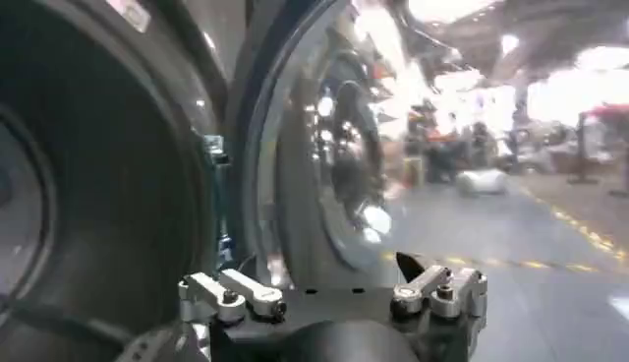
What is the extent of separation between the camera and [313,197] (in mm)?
637

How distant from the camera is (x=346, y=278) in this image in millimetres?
783

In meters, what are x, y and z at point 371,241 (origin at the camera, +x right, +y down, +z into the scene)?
(0.151, 0.153, 0.883)

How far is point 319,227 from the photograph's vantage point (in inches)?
26.01

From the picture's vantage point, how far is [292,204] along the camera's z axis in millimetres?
600

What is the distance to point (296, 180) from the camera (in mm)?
610

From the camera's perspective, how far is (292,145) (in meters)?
0.612

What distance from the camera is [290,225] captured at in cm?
60.1

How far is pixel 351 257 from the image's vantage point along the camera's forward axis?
79.1 cm

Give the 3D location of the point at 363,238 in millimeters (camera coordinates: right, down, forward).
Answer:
(124, 138, 840)

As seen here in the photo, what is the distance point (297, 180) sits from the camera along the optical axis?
612 millimetres
